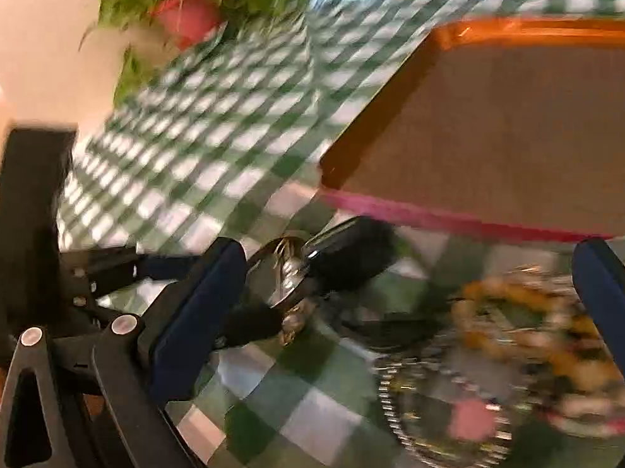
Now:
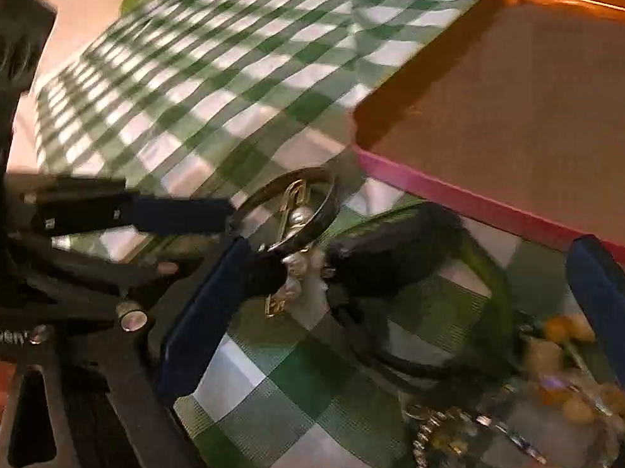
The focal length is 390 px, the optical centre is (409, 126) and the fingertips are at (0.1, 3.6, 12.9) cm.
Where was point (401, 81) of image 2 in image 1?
[354, 132]
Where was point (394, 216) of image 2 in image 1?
[346, 224]
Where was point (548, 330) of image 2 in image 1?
[464, 293]
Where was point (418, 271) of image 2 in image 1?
[374, 266]
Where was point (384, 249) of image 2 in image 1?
[341, 247]
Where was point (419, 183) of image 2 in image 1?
[372, 206]
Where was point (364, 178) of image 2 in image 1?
[333, 213]
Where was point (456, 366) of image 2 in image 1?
[396, 319]
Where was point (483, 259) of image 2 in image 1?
[432, 258]
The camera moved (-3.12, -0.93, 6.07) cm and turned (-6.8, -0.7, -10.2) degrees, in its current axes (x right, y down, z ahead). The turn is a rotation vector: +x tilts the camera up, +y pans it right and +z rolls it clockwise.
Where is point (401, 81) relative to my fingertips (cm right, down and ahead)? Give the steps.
Same point in image 1: (354, 132)
Lens distortion: small
Corrected for the turn = (354, 132) rotated by (6.8, 0.7, 10.2) degrees = (362, 76)
Disparity in x = 362 - 401 = -39 px
Pixels from centre = 362 - 409 = -47 px
Depth = (focal length * move right - pixels from centre * move ahead) / disparity = (390 * (-3.12) - (-47) * 6.07) / (-39) = (-1216.8 - (-285.29)) / (-39) = -931.51 / (-39) = 23.9 cm
Right of the camera = (x - centre x) * depth / focal length = (401 - 409) * 23.9 / 390 = -0.5 cm
Down from the camera = (y - centre y) * depth / focal length = (81 - 126) * 23.9 / 390 = -2.8 cm
From the fingertips = (right, down, depth) - fingertips = (-0.5, -2.8, 23.9) - (0.1, 3.6, 12.9) = (-0.6, -6.4, 11.0) cm
Would the fingertips close on that exact spot? no
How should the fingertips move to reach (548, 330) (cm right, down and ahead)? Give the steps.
Same point in image 1: (464, 293)
Lens distortion: too large to triangulate
Depth ≈ 11.5 cm
Right of the camera ≈ 4.8 cm
Down from the camera ≈ 7.1 cm
From the fingertips = (right, down, depth) - fingertips = (4.8, 7.1, 11.5) - (0.1, 3.6, 12.9) = (4.7, 3.5, -1.4) cm
Would the fingertips close on that exact spot? no
